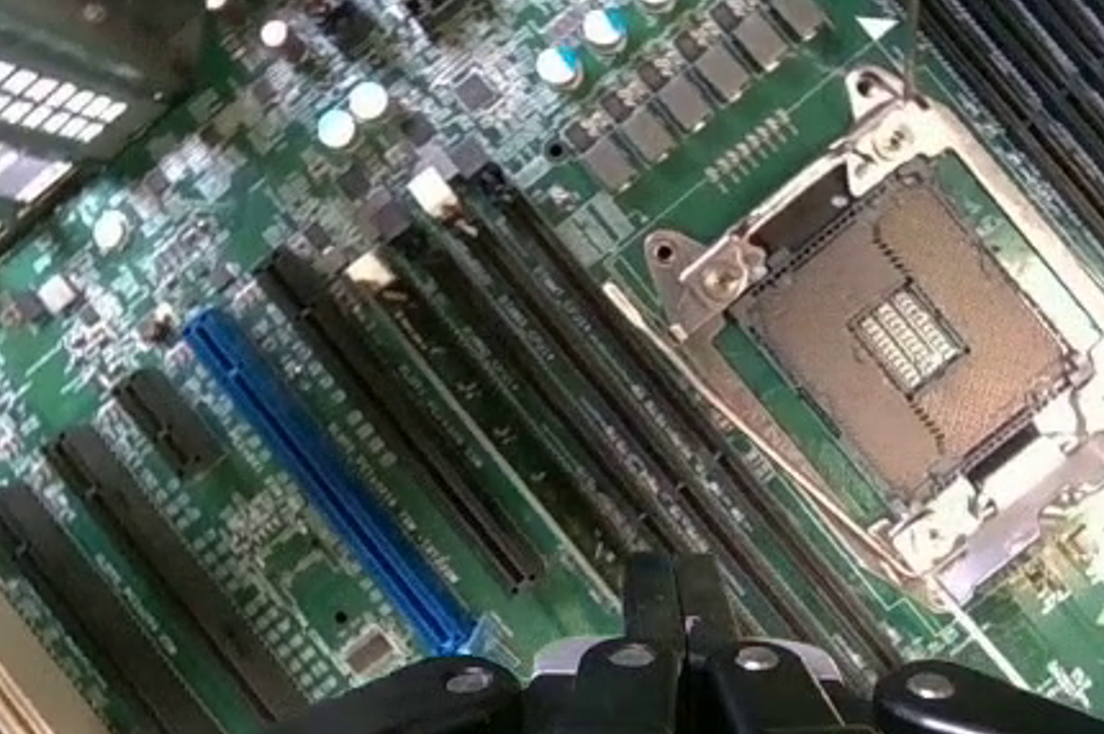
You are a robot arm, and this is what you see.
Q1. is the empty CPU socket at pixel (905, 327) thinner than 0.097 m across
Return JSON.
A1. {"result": true}

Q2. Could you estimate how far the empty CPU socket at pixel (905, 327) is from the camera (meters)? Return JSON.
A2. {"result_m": 0.216}

